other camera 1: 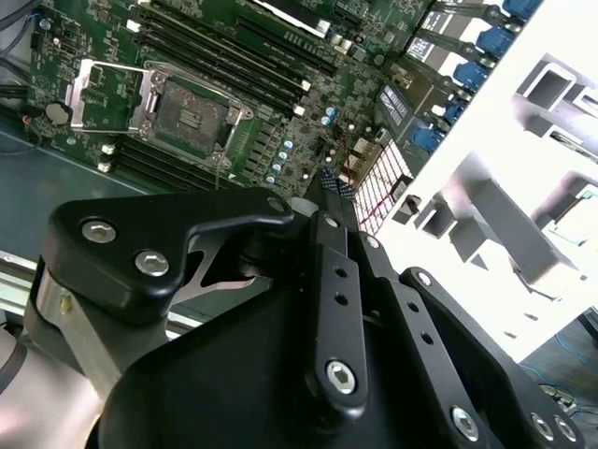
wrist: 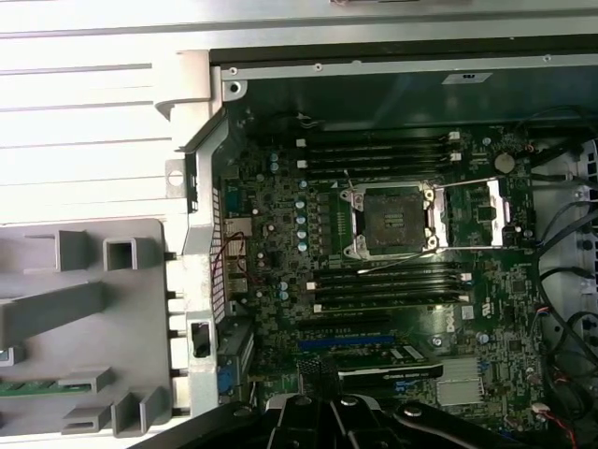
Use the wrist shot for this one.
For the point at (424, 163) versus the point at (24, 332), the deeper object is the point at (424, 163).
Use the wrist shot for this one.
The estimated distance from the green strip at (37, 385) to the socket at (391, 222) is thirty-eight centimetres.
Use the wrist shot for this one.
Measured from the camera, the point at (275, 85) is twenty-three centimetres away.
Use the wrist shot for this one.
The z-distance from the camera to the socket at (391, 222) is thirty-six centimetres.
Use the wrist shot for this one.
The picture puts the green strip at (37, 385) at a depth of thirty-five centimetres.
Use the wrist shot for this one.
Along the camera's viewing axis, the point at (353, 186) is thirty-six centimetres out.
